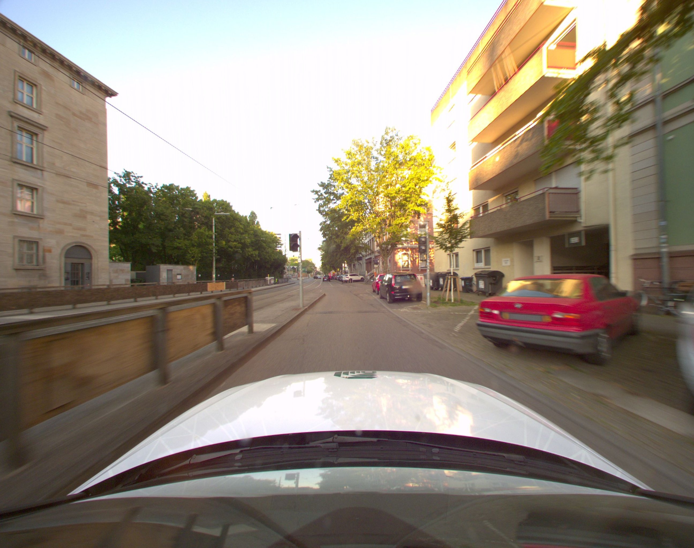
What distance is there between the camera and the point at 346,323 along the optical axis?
26.4ft

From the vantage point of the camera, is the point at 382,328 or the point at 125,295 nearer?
the point at 382,328

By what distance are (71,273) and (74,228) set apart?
4.03 metres

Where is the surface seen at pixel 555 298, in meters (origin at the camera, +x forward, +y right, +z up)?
(3.97, 3.11, -0.39)

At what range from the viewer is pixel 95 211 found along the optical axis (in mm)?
24978

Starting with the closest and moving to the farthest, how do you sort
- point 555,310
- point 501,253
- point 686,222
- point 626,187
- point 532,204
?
point 555,310
point 686,222
point 626,187
point 532,204
point 501,253

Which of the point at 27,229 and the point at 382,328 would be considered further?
the point at 27,229

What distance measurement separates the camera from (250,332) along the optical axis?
6.20m

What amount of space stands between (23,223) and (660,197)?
1431 inches

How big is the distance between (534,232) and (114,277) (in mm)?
36394

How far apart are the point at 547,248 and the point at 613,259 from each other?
9.66 feet

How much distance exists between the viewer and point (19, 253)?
19.6 m

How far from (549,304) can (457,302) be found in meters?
8.56

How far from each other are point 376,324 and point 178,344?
5.27 metres

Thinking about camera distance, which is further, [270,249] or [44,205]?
[270,249]

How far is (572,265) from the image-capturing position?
13956 millimetres

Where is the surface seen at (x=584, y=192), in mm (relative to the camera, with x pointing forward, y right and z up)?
(9902, 8852, 3021)

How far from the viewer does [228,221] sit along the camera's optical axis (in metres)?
45.0

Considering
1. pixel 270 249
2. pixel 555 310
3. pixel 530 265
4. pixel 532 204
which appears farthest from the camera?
pixel 270 249

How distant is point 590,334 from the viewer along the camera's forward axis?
3.77 m

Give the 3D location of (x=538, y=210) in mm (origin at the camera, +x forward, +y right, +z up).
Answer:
(10267, 7374, 2397)

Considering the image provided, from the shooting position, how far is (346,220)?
21222 mm

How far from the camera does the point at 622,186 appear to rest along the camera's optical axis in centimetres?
869
